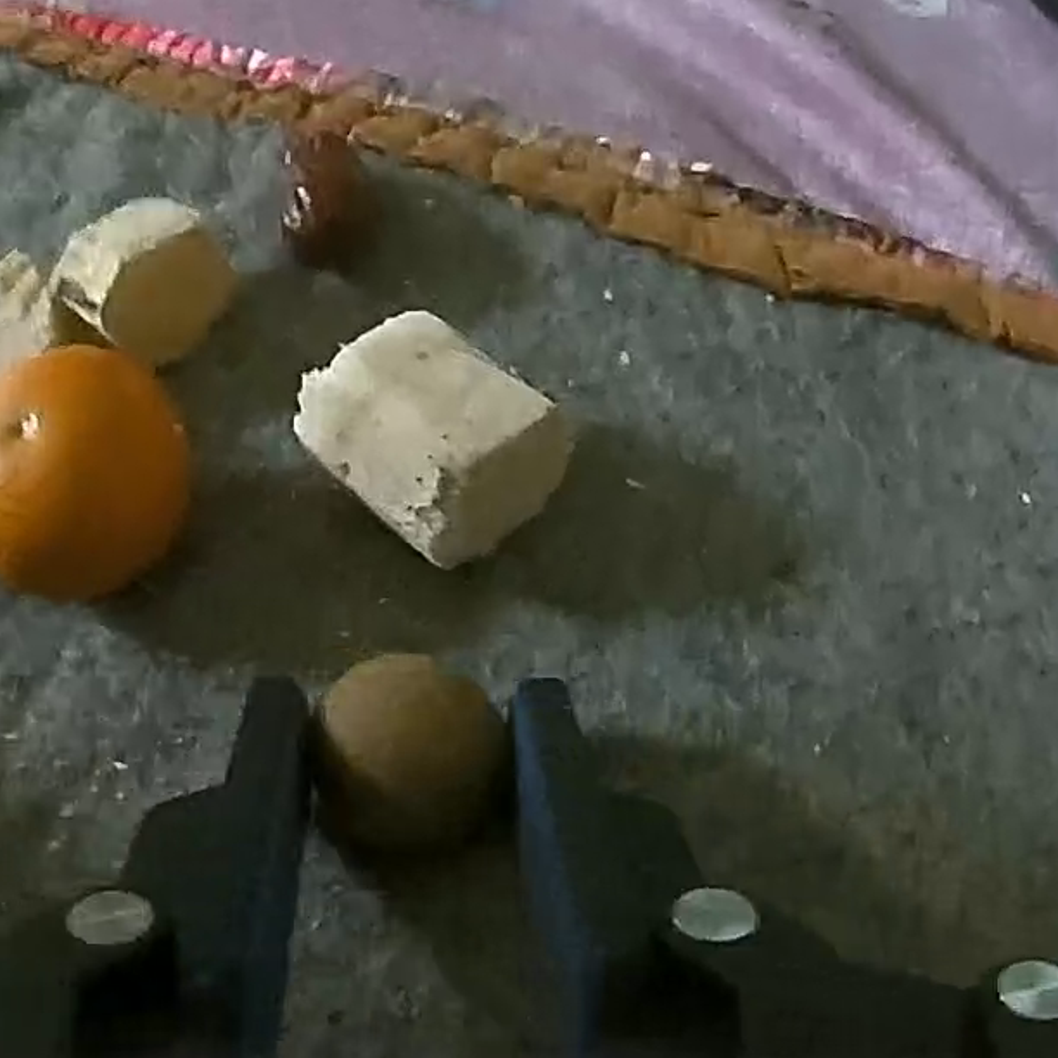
- A box must be placed so both the pale block at (458, 452) and the orange at (64, 467) are to its right in the image. Which one should it sit just beside, the orange at (64, 467) or the pale block at (458, 452)?
= the orange
- Suppose a caption reads 'the pale block at (458, 452) appears on the right side of the orange at (64, 467)'. Is the caption in error?
= no
